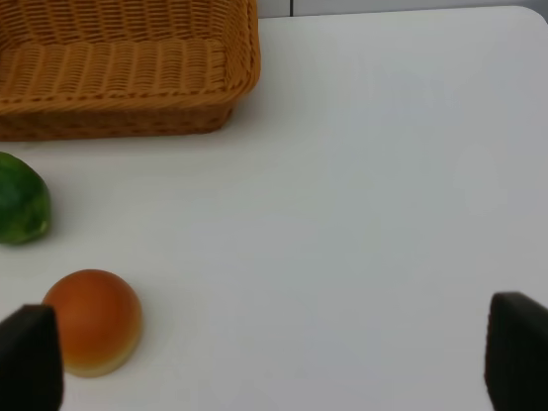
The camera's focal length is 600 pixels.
### Suppose the green fruit at (0, 197) leans over sideways onto the peach-like fruit at (94, 320). Which side of the green fruit at (0, 197) should be propped, right or left, camera's view?
Right.

### Facing the same way as the lens, would the green fruit at (0, 197) be off to your left or right?
Left.

### Which way should a virtual pan shift the view, left or right, so that the peach-like fruit at (94, 320) drifts toward the centre?
Left.

### Sweeping a ruler's edge bottom-to-top across the picture, which object does it meet first, the green fruit at (0, 197) or the peach-like fruit at (94, 320)?
The peach-like fruit.

